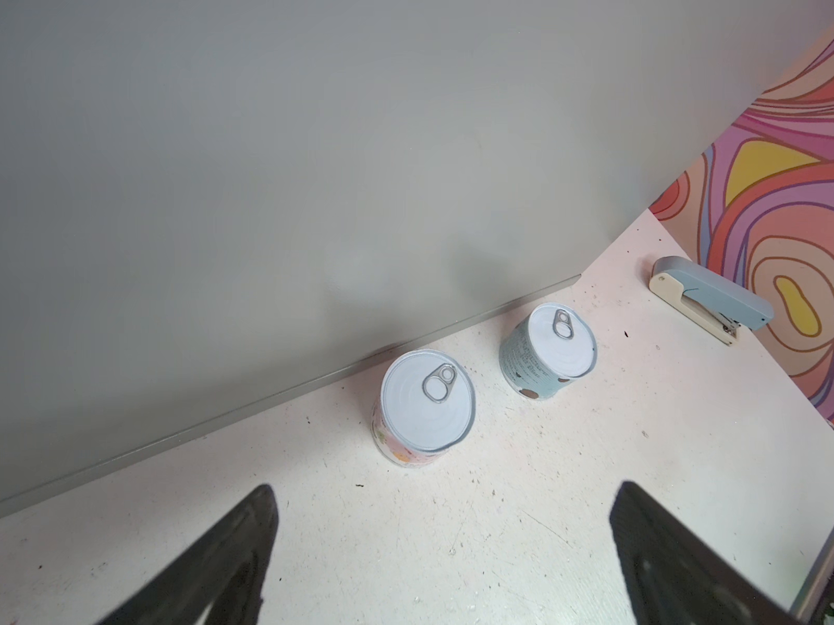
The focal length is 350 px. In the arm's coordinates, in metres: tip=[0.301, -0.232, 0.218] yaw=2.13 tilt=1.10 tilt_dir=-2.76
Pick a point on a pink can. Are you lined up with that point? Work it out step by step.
Pink can: at (426, 405)
Spot straight below the gripper: (350, 546)
Offset right in the image ≈ 0.037 m
Offset up in the image ≈ 0.081 m
Image right, in the arm's axes = (cos(yaw), sin(yaw)) = (cos(2.13), sin(2.13)) = (-0.531, 0.848)
Image up, in the arm's axes = (-sin(yaw), cos(yaw)) = (-0.848, -0.531)
Move = offset right × image right + offset up × image up = 0.037 × (-0.531, 0.848) + 0.081 × (-0.848, -0.531) = (-0.088, -0.012) m
Goal = tip + move = (0.301, -0.232) + (-0.088, -0.012) = (0.213, -0.244) m
Distance to move = √((-0.088)² + (-0.012)²) = 0.089 m
Lined up (within 0.02 m)? 0.089 ≥ 0.02, so no
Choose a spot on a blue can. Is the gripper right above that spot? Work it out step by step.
Blue can: at (547, 349)
Spot straight below the gripper: (350, 546)
Offset right in the image ≈ 0.149 m
Offset up in the image ≈ 0.140 m
Image right, in the arm's axes = (cos(yaw), sin(yaw)) = (cos(2.13), sin(2.13)) = (-0.531, 0.848)
Image up, in the arm's axes = (-sin(yaw), cos(yaw)) = (-0.848, -0.531)
Move = offset right × image right + offset up × image up = 0.149 × (-0.531, 0.848) + 0.140 × (-0.848, -0.531) = (-0.198, 0.052) m
Goal = tip + move = (0.301, -0.232) + (-0.198, 0.052) = (0.103, -0.180) m
Distance to move = √((-0.198)² + 0.052²) = 0.205 m
Lined up (within 0.02 m)? 0.205 ≥ 0.02, so no
